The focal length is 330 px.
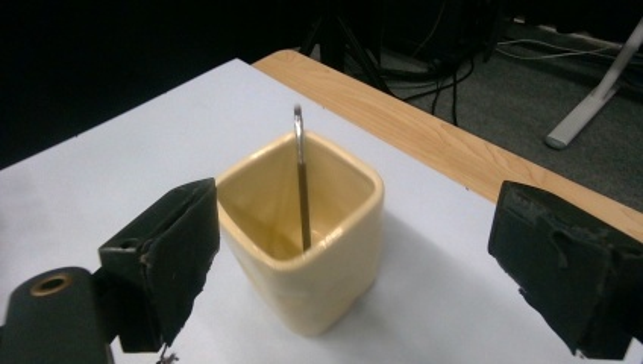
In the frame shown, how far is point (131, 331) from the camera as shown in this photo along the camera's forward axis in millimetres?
65

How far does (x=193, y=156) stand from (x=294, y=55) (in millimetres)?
276

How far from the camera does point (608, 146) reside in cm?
116.7

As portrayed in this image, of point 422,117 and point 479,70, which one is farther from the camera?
point 479,70

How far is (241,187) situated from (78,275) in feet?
0.493

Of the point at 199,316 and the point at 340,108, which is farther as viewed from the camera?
the point at 340,108

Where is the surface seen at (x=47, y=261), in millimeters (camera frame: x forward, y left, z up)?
(298, 249, -73)

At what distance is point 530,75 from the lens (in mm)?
1493

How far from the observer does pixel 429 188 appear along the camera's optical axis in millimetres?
319

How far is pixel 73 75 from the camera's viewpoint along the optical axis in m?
0.618

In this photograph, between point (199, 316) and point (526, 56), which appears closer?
point (199, 316)

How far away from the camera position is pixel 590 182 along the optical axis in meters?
1.071

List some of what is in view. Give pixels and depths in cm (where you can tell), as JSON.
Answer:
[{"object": "utensil", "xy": [302, 175], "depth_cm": 21.6}, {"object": "cup", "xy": [304, 251]}]

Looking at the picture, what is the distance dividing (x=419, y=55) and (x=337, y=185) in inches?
59.38

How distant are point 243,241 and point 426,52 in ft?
5.125

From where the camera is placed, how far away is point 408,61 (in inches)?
63.53

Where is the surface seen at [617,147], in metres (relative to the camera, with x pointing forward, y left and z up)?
(1.160, -1.053, 0.120)

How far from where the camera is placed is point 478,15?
145.0cm
